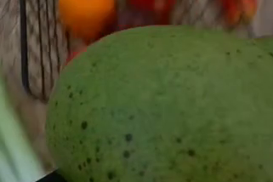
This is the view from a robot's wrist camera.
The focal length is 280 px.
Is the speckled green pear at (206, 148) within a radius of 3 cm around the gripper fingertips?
no
